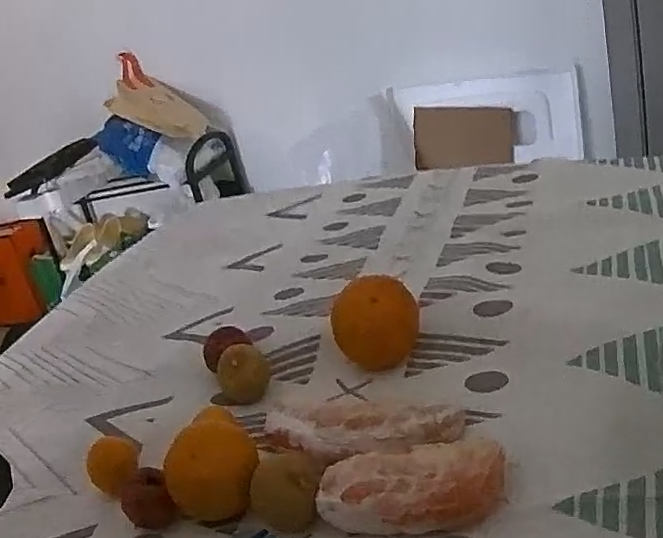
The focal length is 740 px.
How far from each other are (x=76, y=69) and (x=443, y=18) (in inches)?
45.05

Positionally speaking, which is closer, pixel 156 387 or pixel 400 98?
pixel 156 387

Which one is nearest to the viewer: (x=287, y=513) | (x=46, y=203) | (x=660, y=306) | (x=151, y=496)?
(x=287, y=513)

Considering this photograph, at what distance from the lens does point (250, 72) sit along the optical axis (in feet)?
6.426

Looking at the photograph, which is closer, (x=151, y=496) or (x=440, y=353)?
(x=151, y=496)

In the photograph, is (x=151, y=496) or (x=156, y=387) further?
(x=156, y=387)

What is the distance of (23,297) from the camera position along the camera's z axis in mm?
2441

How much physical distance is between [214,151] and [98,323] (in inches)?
60.85

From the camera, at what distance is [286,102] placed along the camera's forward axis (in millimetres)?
1955

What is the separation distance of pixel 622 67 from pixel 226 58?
102.2 centimetres

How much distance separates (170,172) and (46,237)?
693 mm

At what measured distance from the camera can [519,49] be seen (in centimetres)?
166.1

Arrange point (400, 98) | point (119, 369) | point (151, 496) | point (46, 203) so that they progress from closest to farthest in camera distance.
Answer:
1. point (151, 496)
2. point (119, 369)
3. point (400, 98)
4. point (46, 203)

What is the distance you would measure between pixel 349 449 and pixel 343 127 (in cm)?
152.2

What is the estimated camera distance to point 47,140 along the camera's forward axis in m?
2.322

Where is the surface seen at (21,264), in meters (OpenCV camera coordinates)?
(-1.055, -0.040, 2.373)

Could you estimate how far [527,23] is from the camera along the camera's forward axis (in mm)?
1628

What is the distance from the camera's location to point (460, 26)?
169.3cm

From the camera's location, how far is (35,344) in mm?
491

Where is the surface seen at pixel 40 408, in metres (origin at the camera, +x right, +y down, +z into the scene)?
(-0.171, 0.073, 0.403)

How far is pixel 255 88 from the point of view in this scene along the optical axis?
1972 mm

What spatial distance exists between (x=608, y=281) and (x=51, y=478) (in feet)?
0.967

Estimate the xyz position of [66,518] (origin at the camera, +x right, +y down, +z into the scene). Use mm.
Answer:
(-125, 107, 312)
